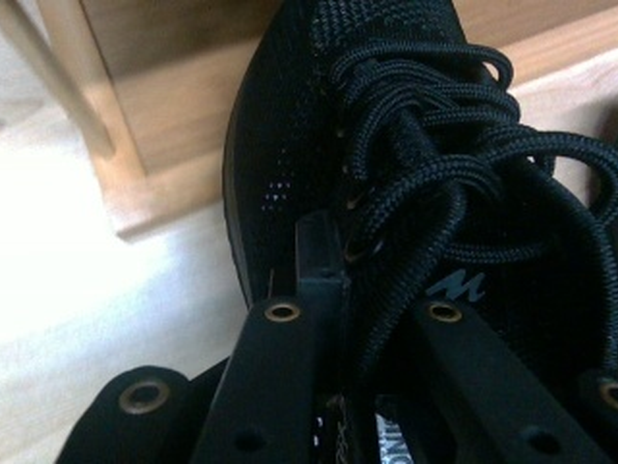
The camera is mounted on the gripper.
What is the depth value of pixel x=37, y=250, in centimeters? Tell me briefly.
I'd estimate 17.9 cm.
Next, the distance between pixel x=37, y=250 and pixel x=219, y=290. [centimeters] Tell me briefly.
Around 8.2 cm.
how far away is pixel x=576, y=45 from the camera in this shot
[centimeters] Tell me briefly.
The camera is 23.6 cm from pixel x=576, y=45.
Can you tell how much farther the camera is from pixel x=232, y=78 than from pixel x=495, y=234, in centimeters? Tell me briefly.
Estimated 11.6 cm.
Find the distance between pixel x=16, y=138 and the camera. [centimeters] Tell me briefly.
19.5 cm or so.
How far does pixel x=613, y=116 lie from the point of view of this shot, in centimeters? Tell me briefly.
Its depth is about 23.0 cm.
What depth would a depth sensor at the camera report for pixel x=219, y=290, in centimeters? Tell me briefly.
It's 18.2 cm away.
